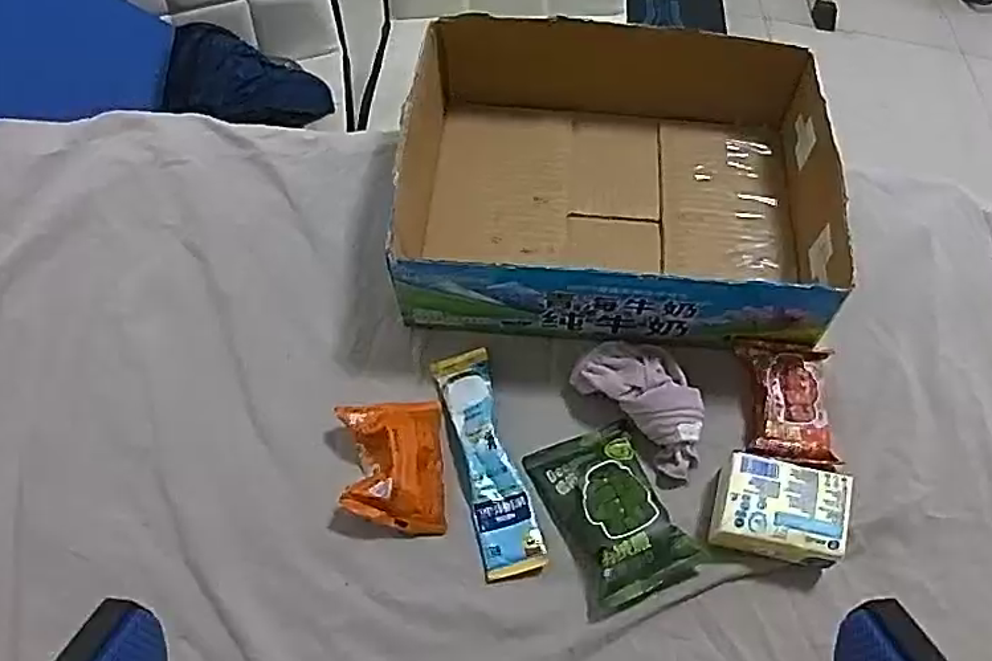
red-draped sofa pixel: No red-draped sofa in this image
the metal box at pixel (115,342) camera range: Not in view
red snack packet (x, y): (788,404)
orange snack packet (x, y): (388,484)
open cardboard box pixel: (619,178)
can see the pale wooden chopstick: No
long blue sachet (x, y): (488,484)
